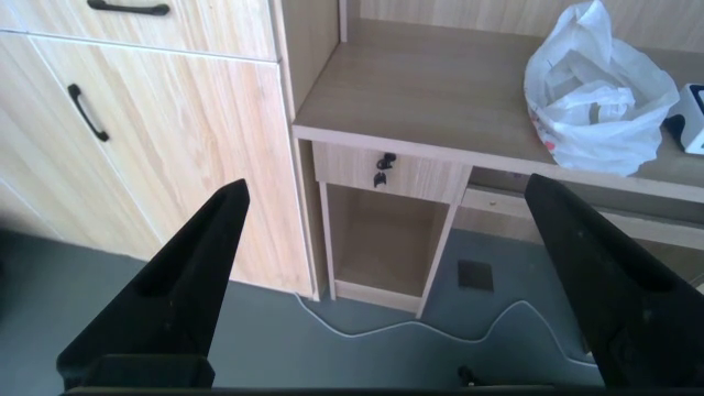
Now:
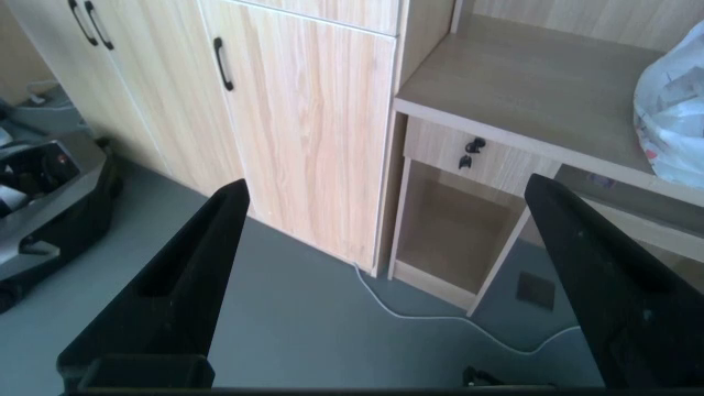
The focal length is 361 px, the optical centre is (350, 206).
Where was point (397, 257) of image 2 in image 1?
[336, 278]
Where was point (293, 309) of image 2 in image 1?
[236, 358]
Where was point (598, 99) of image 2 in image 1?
[494, 93]
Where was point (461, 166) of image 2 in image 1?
[377, 183]
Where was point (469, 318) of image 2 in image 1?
[418, 320]
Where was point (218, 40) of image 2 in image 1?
[74, 87]
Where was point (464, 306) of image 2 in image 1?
[412, 309]
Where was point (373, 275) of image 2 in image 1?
[316, 299]
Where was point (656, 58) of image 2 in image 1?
[536, 48]
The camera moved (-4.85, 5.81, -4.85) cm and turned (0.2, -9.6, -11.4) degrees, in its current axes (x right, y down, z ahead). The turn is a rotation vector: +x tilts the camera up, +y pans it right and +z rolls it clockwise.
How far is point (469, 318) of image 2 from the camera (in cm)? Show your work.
Match in image 1: (418, 320)
Lens distortion: small
Corrected for the turn = (418, 320) rotated by (-0.2, 9.6, 11.4) degrees = (457, 344)
Parallax in y = 344 - 318 = 26 px
Pixels from centre = 344 - 206 = 138 px
Depth = (focal length * move down - pixels from centre * move ahead) / parallax = (361 * 5.81 - 138 * (-4.85)) / 26 = (2097.41 - (-669.3)) / 26 = 2766.71 / 26 = 106.4 cm
